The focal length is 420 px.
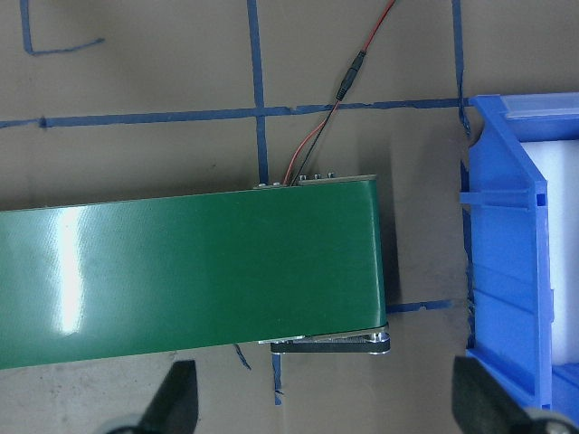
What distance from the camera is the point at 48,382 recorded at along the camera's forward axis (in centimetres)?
47.1

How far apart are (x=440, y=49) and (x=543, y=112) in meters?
0.135

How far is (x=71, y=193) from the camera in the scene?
18.13 inches

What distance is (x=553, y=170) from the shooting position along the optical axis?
478mm

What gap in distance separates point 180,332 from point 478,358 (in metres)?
0.332

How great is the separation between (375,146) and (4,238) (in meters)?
0.391

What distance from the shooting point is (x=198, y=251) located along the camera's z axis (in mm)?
407

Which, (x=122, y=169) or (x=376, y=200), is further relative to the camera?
(x=122, y=169)

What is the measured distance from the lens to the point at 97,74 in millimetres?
456

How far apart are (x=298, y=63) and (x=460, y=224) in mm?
268

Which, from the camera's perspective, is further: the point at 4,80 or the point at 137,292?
the point at 4,80

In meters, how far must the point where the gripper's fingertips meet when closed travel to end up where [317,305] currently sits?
0.261

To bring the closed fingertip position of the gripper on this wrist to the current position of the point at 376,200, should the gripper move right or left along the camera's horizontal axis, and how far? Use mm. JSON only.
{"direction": "right", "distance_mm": 74}

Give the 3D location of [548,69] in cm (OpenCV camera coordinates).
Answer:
(30.8, -17.7, 50.2)

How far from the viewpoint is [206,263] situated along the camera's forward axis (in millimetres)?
408

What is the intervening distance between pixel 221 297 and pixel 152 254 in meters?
0.078

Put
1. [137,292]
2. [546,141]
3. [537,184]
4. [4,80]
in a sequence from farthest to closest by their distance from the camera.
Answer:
[546,141] → [4,80] → [137,292] → [537,184]

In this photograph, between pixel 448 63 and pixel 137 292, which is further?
pixel 448 63

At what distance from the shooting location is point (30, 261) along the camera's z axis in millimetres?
393

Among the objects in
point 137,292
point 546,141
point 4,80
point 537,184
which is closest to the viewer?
point 537,184

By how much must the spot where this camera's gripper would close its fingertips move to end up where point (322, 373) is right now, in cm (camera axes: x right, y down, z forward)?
(2.5, 12.8, 33.9)

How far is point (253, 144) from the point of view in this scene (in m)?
0.475

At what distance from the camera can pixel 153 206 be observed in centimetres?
39.9

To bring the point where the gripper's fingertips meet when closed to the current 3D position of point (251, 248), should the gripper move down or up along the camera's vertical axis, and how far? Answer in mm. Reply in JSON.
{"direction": "up", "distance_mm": 27}

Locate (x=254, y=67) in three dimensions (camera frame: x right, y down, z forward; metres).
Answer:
(-0.041, -0.168, 0.471)

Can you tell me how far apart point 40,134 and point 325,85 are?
1.040 feet

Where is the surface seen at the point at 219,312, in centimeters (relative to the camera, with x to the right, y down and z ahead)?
(-7.0, 9.3, 41.1)
